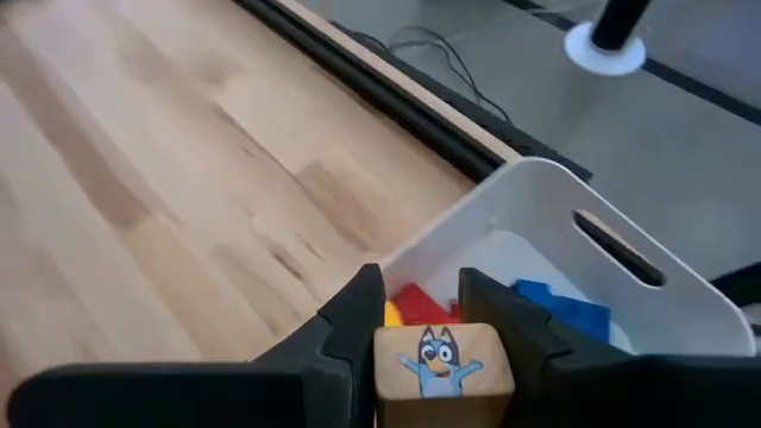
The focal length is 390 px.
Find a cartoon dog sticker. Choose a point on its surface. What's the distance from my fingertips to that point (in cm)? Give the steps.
Where the fingertips would meet: at (423, 282), depth ≈ 10.9 cm
Cartoon dog sticker: at (436, 369), depth ≈ 7.1 cm
Ahead = object depth - fingertip depth = 7.1 - 10.9 = -3.8 cm
Right of the fingertips ≈ -0.1 cm
Down from the fingertips ≈ 1.0 cm
Total distance = sqrt(ahead^2 + right^2 + down^2) = sqrt((-3.8)^2 + (-0.1)^2 + 1.0^2) = 3.9 cm
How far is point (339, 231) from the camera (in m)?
0.290
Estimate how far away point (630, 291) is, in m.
0.217
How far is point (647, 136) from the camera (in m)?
1.342
